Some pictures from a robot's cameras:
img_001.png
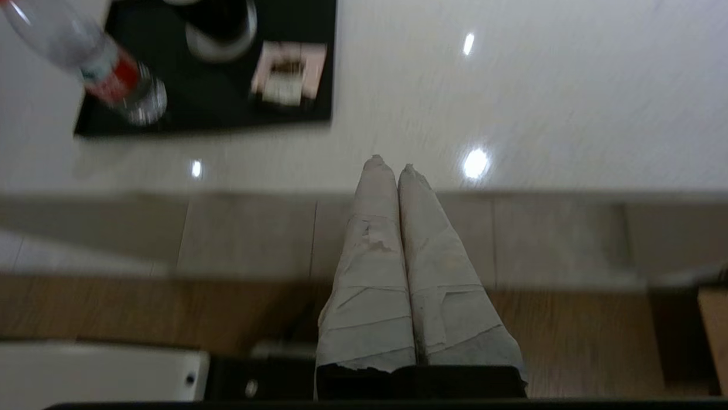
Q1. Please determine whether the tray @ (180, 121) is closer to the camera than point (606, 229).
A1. yes

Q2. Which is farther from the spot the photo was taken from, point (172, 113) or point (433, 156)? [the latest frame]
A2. point (172, 113)

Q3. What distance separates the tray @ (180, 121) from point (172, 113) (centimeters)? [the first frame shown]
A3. approx. 1.8 cm

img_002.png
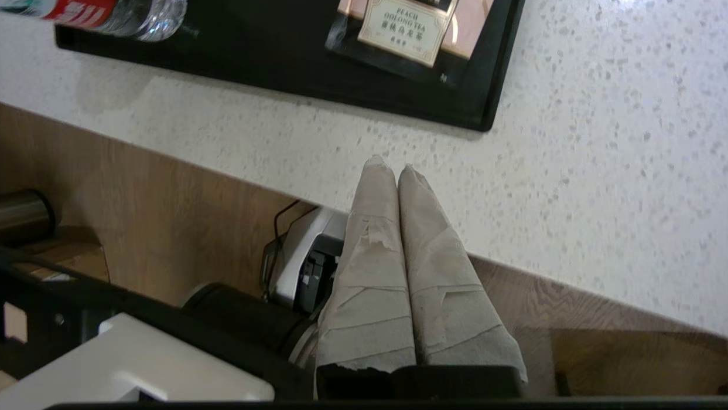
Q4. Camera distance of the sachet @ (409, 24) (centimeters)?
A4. approx. 22.6 cm

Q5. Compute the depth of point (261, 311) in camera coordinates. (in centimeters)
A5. approx. 47.4 cm

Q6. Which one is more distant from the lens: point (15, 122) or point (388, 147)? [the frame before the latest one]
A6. point (15, 122)

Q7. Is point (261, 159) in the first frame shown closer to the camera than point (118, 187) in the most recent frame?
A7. yes

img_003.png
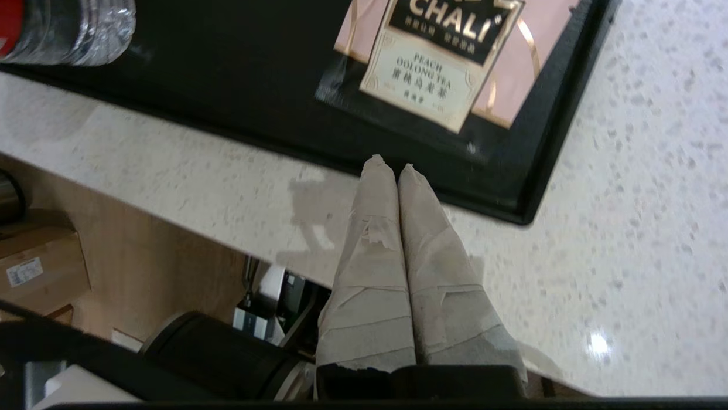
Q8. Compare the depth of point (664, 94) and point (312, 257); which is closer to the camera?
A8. point (664, 94)

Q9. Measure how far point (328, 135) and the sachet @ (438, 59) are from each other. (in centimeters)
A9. approx. 6.6 cm

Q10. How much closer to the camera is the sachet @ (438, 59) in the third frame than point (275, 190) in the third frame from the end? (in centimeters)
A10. 28.5 cm

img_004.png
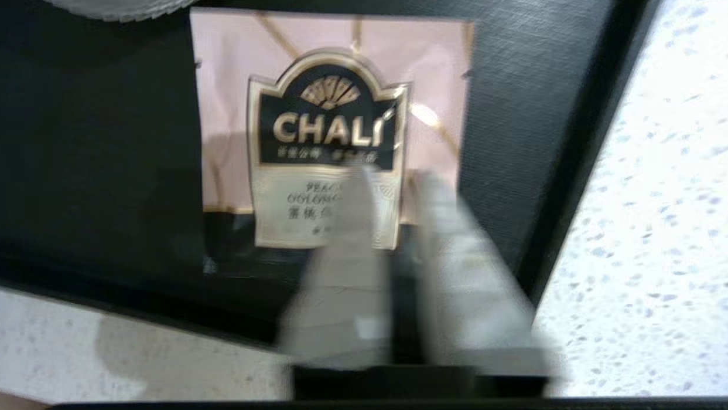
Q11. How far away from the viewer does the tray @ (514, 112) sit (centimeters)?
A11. approx. 12.5 cm

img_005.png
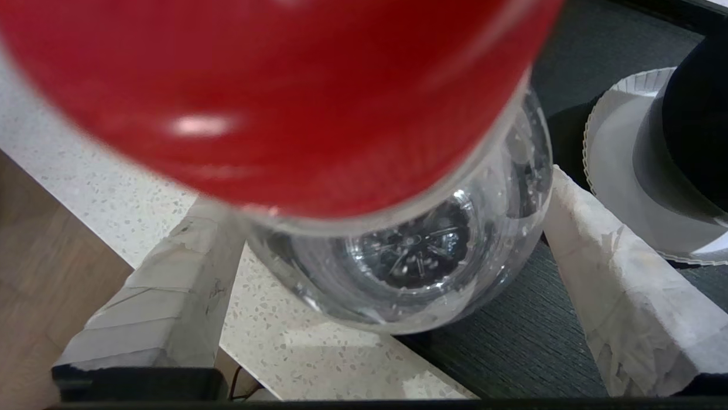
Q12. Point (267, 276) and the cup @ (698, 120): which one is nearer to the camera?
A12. the cup @ (698, 120)

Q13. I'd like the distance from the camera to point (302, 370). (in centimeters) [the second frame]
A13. approx. 37.3 cm

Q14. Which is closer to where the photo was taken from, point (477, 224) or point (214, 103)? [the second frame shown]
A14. point (477, 224)

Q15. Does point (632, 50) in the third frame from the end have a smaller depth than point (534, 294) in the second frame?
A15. yes

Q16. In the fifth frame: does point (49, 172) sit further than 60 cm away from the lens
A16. no

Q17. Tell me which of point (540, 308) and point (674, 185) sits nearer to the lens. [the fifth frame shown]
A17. point (674, 185)

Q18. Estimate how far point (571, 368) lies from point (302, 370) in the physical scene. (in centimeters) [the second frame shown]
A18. approx. 103.6 cm

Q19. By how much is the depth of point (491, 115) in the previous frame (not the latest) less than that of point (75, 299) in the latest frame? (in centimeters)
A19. 110.6 cm

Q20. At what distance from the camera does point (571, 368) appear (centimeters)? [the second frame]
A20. approx. 109.8 cm

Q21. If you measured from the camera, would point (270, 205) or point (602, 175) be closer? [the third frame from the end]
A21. point (602, 175)

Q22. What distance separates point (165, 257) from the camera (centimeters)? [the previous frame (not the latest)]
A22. approx. 14.8 cm

